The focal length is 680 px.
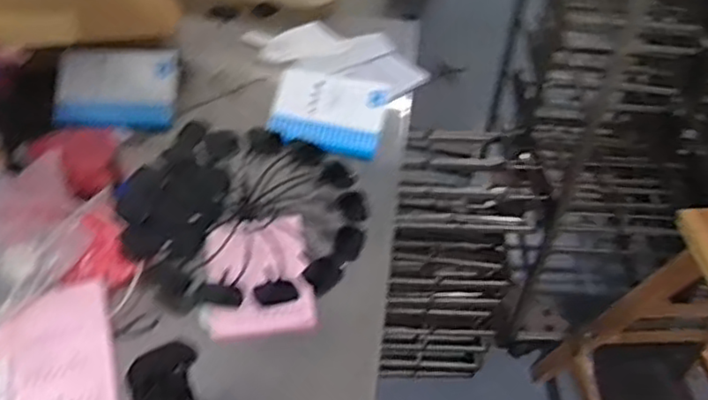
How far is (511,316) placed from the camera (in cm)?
166.3

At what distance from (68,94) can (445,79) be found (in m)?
1.699

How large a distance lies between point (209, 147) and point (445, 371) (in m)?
0.911

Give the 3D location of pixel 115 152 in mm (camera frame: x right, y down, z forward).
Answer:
(-341, -68, 977)

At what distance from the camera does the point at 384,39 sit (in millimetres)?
1206

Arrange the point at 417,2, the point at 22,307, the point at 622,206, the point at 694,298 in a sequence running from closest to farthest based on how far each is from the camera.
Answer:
the point at 22,307
the point at 694,298
the point at 622,206
the point at 417,2

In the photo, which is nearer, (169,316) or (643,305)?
(169,316)

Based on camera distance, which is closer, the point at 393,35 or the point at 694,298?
the point at 393,35

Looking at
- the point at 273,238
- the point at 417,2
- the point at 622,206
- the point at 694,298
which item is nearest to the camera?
the point at 273,238

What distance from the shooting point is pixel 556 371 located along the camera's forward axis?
1.608 meters

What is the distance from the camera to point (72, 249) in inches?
33.40

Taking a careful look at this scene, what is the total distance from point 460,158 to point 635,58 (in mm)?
498

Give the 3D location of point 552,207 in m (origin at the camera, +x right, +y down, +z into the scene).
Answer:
(0.432, 0.017, 1.464)

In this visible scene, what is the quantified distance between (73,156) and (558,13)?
1.085 metres

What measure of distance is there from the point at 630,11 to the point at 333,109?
2.636 feet

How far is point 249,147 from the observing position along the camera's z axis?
103.1 cm

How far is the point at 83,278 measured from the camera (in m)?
0.831

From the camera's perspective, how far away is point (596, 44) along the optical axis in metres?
1.545

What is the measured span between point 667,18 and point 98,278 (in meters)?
1.301

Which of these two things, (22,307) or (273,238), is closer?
(22,307)

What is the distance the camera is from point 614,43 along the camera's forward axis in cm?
155.5

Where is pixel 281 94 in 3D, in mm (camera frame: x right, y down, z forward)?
(-114, -165, 1070)

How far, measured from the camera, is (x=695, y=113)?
157.3 centimetres
